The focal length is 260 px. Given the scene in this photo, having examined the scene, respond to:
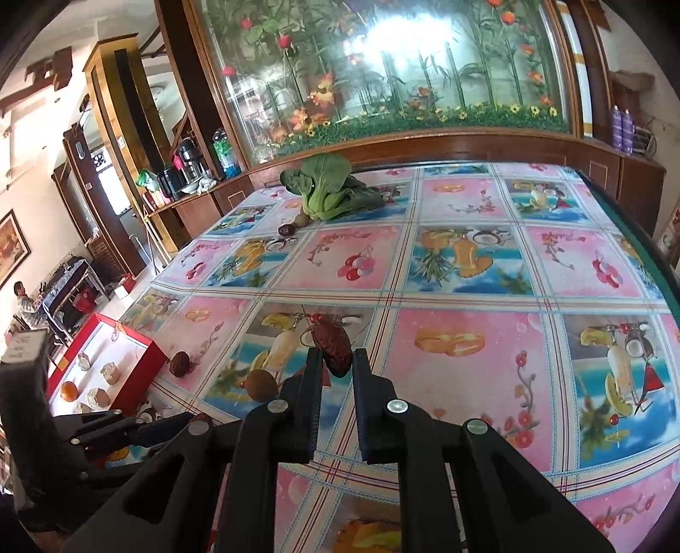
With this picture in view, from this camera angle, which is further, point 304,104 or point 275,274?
point 304,104

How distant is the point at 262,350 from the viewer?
21.8 centimetres

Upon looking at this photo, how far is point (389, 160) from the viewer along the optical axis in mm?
1054

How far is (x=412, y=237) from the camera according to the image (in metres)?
0.288

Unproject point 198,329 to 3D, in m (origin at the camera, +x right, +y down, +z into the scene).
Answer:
(-0.158, 0.048, 0.267)

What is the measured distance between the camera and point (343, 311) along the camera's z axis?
0.227 metres

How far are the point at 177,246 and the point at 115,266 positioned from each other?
2071 millimetres

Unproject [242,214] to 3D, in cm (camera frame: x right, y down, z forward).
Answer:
(-20.6, -15.9, 53.2)

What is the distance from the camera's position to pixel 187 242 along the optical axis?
6.297 feet

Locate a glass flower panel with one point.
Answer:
[383,64]

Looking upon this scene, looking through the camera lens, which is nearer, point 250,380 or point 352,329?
point 250,380

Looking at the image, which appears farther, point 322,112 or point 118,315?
point 118,315

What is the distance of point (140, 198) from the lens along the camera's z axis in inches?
60.93

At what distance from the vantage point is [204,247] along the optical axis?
1.469ft

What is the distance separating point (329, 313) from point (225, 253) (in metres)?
0.264

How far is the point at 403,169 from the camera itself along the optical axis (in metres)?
0.448

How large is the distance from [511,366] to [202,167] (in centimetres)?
182.1

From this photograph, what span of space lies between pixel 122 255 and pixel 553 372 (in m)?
3.922
